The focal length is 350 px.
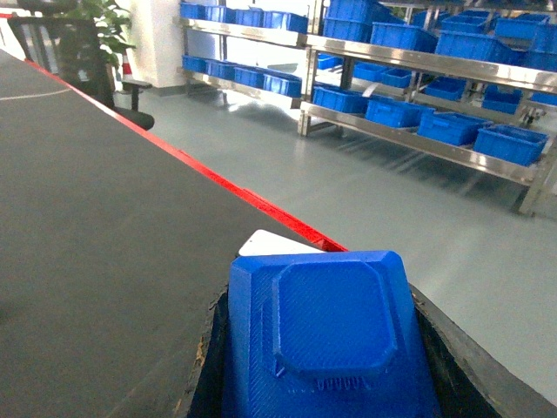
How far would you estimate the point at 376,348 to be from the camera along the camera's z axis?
0.236 ft

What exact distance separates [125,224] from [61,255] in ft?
0.37

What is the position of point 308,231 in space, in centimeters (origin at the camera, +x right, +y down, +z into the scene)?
(3.7, 2.4, 61.7)

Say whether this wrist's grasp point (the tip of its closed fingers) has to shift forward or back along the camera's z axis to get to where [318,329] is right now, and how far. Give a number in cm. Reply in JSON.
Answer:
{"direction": "back", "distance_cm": 2.7}

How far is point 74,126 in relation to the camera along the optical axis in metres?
0.99

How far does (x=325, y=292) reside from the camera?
3.08 inches

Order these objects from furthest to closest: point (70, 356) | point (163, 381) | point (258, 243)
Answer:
1. point (258, 243)
2. point (70, 356)
3. point (163, 381)

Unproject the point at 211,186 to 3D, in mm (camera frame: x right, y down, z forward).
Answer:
(-162, -65, 748)

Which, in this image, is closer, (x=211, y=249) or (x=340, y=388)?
(x=340, y=388)

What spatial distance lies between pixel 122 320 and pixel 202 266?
0.13 metres

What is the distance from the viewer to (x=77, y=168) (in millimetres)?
779

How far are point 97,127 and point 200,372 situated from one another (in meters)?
1.11

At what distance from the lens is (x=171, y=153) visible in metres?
0.88

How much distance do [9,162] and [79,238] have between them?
0.39 meters

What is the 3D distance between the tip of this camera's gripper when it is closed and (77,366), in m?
0.38

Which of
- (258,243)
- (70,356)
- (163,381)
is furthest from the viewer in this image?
(258,243)

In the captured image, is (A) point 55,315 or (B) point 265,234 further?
(B) point 265,234

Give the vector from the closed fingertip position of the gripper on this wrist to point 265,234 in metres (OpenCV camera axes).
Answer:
(-0.044, 0.006, 0.485)

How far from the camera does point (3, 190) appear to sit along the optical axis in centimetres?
67.5

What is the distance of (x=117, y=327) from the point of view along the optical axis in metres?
0.41

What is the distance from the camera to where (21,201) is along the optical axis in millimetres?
644

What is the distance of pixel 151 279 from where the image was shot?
0.49 meters

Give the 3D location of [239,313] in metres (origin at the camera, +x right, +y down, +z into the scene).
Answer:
(-0.011, 0.022, 0.082)

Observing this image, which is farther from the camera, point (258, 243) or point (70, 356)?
point (258, 243)

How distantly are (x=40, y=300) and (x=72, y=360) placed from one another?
0.378 ft

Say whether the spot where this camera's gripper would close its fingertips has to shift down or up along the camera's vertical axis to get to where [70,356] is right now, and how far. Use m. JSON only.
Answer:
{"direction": "down", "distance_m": 0.128}

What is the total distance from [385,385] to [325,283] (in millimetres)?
24
